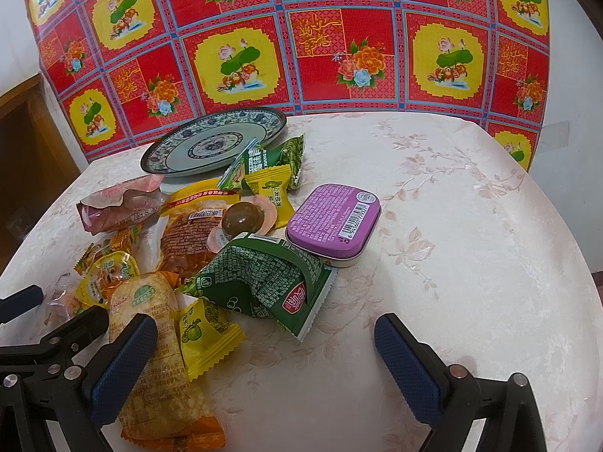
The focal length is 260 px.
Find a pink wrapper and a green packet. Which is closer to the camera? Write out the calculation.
Pink wrapper: pixel (125, 204), depth: about 17.2 cm
Green packet: pixel (262, 277), depth: about 11.0 cm
Depths: 11.0 < 17.2
Answer: green packet
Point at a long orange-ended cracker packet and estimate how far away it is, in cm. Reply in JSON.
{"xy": [165, 413], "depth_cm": 8.5}
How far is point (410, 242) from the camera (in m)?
0.142
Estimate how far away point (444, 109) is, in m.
0.274
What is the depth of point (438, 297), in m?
0.113
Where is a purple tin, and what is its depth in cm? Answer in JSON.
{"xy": [333, 225], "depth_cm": 14.2}
